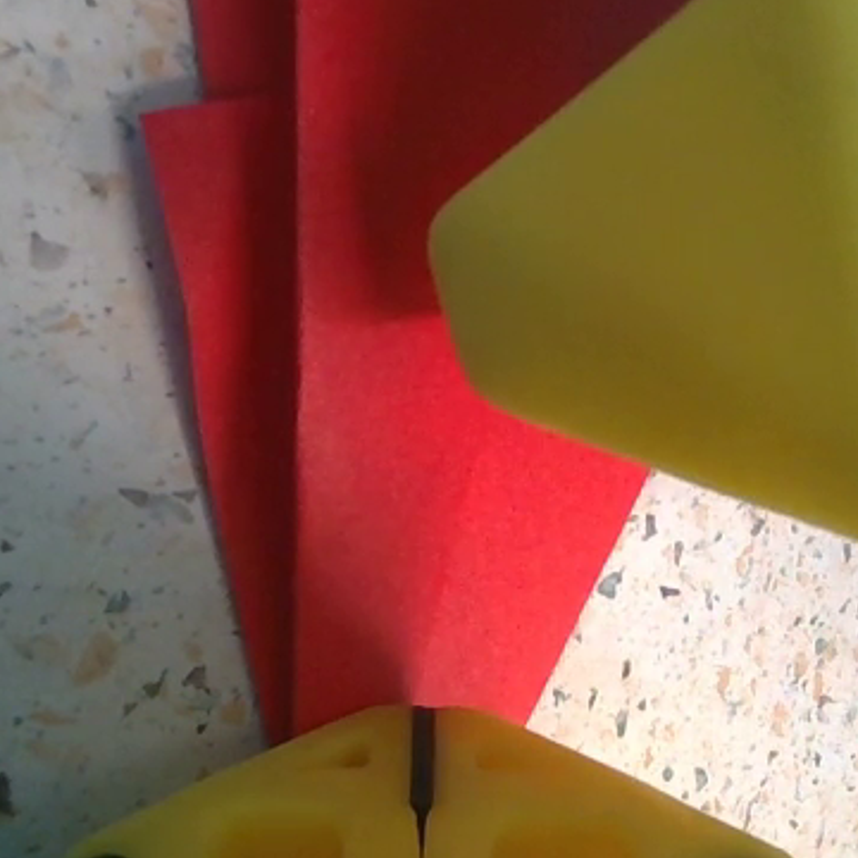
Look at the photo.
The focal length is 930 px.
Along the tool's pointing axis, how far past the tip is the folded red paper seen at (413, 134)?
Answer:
Roughly 0.026 m
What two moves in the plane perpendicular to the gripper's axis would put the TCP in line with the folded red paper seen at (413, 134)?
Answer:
Left 0.002 m / up 0.056 m
